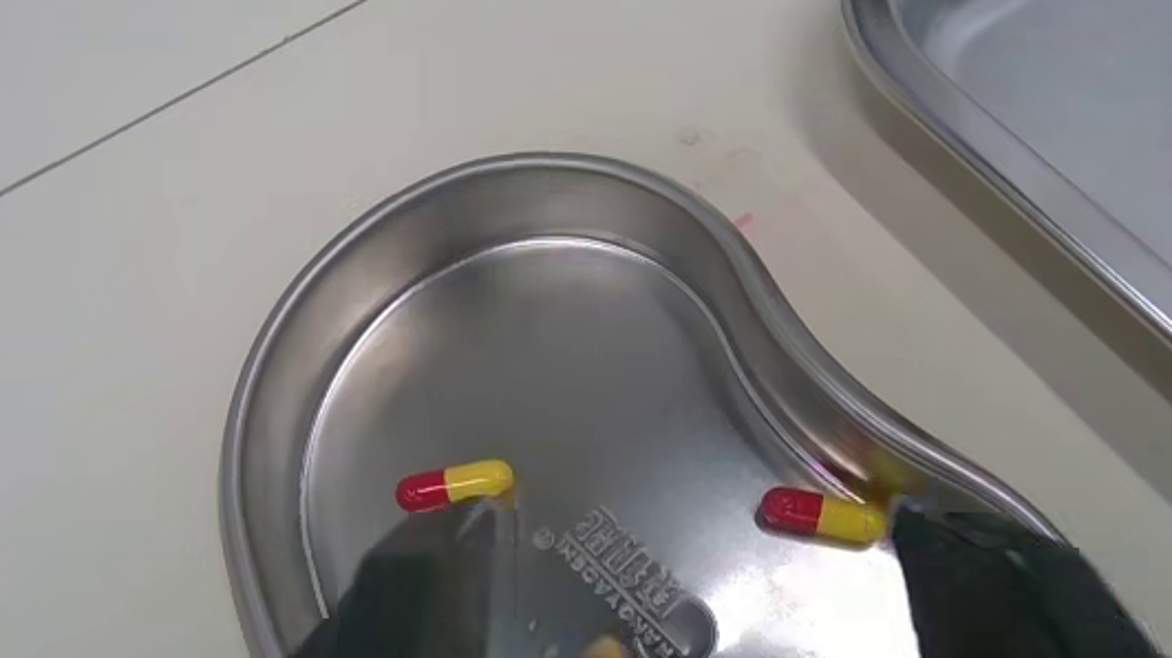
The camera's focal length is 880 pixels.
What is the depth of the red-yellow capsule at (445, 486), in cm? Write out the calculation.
Actual size ~ 2.3 cm
Opposite edges: (396, 498), (512, 472)
Apparent size = sqrt((512 - 396)**2 + (498 - 472)**2) = 119 px
Distance from the camera = focal length * actual size / apparent size = 880 * 2.3 / 119 = 17.0 cm
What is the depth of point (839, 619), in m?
0.16
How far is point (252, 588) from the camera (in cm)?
15.5
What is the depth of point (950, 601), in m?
0.09
